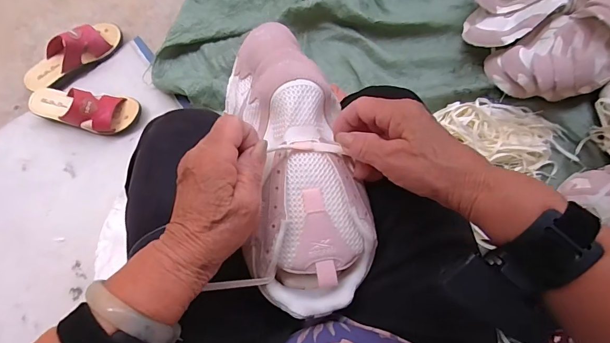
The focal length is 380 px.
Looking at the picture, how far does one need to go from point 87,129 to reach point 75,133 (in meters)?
0.034

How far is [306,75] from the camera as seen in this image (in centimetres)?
33.1

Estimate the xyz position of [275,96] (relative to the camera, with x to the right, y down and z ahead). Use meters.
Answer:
(-0.026, -0.065, 0.326)

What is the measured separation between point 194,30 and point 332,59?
31.7cm

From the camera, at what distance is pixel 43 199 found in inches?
30.07

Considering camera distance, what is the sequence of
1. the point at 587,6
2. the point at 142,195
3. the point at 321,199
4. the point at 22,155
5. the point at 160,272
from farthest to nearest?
the point at 22,155, the point at 587,6, the point at 142,195, the point at 321,199, the point at 160,272

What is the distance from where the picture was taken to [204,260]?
0.245m

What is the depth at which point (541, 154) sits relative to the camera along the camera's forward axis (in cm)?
79.1

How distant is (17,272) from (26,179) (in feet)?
0.617

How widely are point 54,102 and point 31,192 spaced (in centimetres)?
19.3

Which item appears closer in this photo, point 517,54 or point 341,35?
point 517,54

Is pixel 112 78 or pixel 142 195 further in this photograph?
pixel 112 78

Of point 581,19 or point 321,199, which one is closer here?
point 321,199

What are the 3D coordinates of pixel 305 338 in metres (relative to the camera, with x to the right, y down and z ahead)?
(0.000, 0.141, 0.319)

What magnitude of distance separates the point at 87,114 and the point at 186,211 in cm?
63.2

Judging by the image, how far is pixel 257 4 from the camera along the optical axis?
0.883 metres

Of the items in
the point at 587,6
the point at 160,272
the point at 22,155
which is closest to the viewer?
the point at 160,272

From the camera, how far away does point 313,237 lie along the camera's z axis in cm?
30.7

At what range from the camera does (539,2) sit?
0.750 meters

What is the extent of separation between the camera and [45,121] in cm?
80.5

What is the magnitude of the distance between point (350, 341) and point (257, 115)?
0.688 feet

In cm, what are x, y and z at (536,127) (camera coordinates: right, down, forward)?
(48.6, -9.2, 80.2)

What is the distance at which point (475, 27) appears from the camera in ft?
2.623
